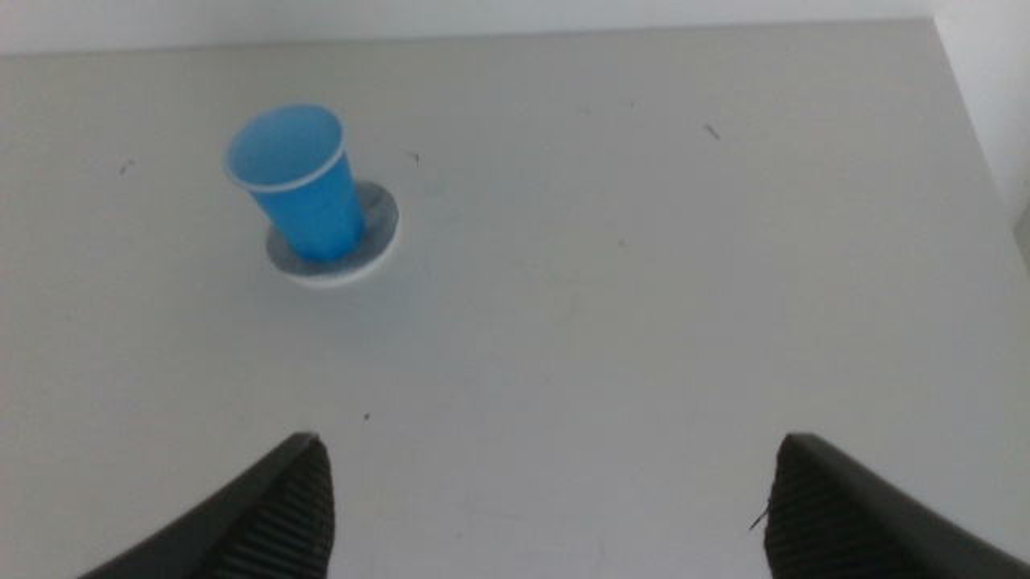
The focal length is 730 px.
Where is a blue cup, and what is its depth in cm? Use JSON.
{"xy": [287, 163], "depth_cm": 43.1}
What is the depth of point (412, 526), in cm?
35.9
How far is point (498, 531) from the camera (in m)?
0.354
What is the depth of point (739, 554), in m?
0.339
